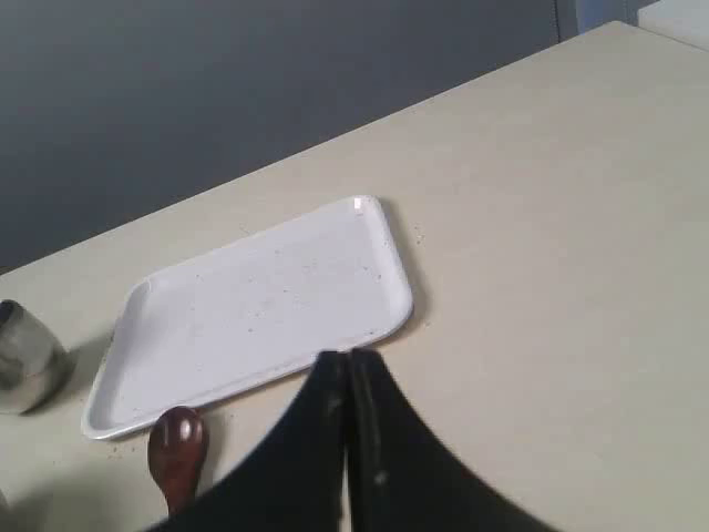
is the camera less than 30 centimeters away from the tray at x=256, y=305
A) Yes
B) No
B)
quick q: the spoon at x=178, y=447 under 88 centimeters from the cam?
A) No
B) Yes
B)
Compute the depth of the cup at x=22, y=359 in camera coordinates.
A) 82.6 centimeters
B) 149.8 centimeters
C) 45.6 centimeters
C)
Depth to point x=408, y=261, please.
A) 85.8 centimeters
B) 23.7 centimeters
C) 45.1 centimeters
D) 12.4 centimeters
C)
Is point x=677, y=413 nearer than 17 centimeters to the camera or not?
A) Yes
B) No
B)
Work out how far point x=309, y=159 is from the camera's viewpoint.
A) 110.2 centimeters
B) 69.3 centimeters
B)
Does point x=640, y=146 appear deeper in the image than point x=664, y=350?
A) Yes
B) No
A)
